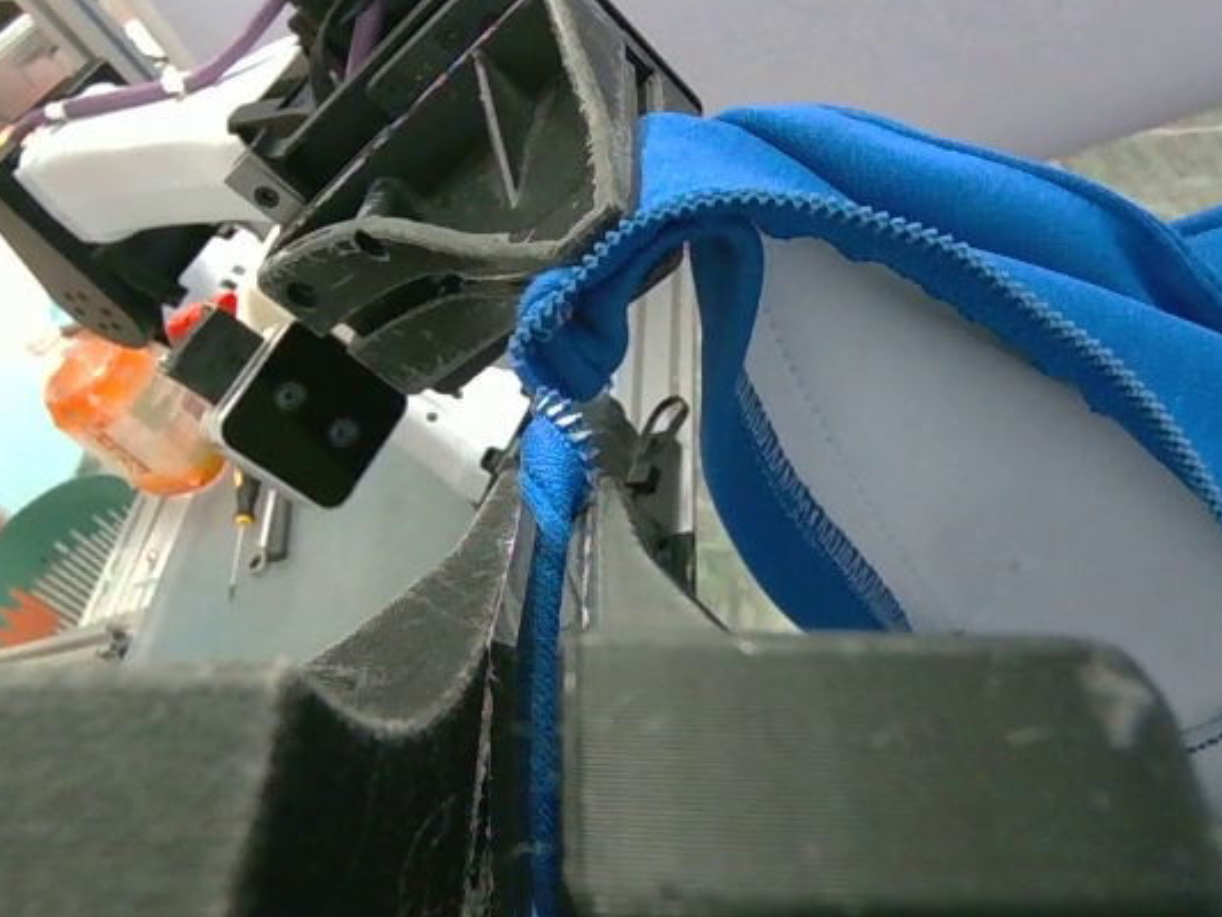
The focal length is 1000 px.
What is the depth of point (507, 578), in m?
0.097
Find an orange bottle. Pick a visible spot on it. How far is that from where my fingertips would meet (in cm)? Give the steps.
Where the fingertips would meet: pixel (570, 496), depth ≈ 14.9 cm
Orange bottle: pixel (122, 409), depth ≈ 84.4 cm
Forward = object depth - fingertip depth = 84.4 - 14.9 = 69.5 cm
Right of the fingertips ≈ -40.9 cm
Down from the fingertips ≈ 1.3 cm
Total distance = √(forward² + right² + down²) = √(69.5² + (-40.9)² + 1.3²) = 80.7 cm
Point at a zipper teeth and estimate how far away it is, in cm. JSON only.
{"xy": [1122, 381], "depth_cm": 15.8}
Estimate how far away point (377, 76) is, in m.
0.222
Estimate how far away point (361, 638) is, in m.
0.086
